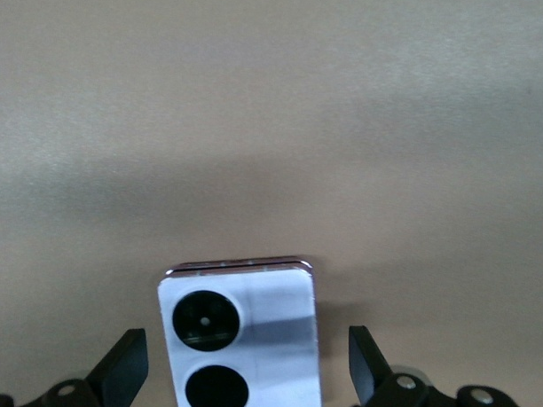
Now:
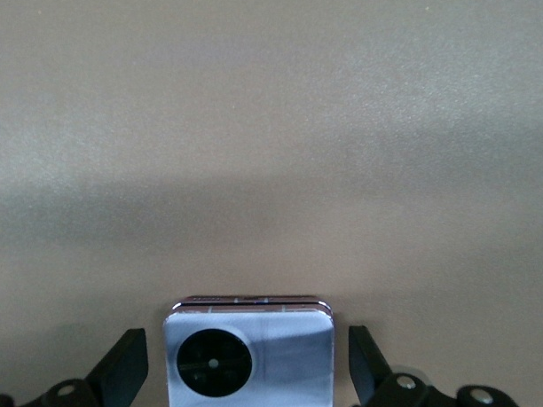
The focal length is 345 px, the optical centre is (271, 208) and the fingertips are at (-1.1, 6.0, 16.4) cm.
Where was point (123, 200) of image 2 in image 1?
[116, 174]
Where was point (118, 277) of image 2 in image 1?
[117, 246]
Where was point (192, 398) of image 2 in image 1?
[188, 353]
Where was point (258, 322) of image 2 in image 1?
[243, 281]
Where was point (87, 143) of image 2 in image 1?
[79, 121]
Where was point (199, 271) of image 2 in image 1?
[190, 239]
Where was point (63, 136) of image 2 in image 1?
[56, 116]
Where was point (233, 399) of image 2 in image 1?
[226, 352]
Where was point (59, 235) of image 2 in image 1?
[59, 209]
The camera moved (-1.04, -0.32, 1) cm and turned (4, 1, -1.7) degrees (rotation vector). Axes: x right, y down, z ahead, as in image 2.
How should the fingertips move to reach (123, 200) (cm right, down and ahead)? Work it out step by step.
Match in image 1: (116, 174)
Lens distortion: small
Without the rotation = (116, 174) rotated by (-4, -1, 1.7) degrees = (110, 193)
Disparity in x = 110 - 123 = -13 px
Pixels from centre = 110 - 271 = -161 px
Depth = (focal length × move right - pixels from centre × move ahead) / disparity = (345 × (-1.04) - (-161) × 1) / (-13) = (-358.8 - (-161)) / (-13) = -197.8 / (-13) = 15.2 cm
Right of the camera = (x - centre x) × depth / focal length = (123 - 271) × 15.2 / 345 = -6.5 cm
Down from the camera = (y - centre y) × depth / focal length = (200 - 208) × 15.2 / 345 = -0.4 cm
Offset = (right, down, depth) - fingertips = (-6.5, -0.4, 15.2) - (-1.1, 6.0, 16.4) = (-5.4, -6.4, -1.2) cm
Would closing now pinch that exact spot? no
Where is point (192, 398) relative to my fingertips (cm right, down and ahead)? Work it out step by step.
Match in image 1: (188, 353)
Lens distortion: small
Without the rotation = (188, 353) rotated by (-4, -1, 1.7) degrees = (174, 380)
Disparity in x = 174 - 192 = -18 px
Pixels from centre = 174 - 271 = -97 px
Depth = (focal length × move right - pixels from centre × move ahead) / disparity = (345 × (-1.04) - (-97) × 1) / (-18) = (-358.8 - (-97)) / (-18) = -261.8 / (-18) = 14.5 cm
Right of the camera ≈ -3.4 cm
Down from the camera ≈ 8.1 cm
Offset = (right, down, depth) - fingertips = (-3.4, 8.1, 14.5) - (-1.1, 6.0, 16.4) = (-2.3, 2.1, -1.9) cm
Would closing now pinch that exact spot? no
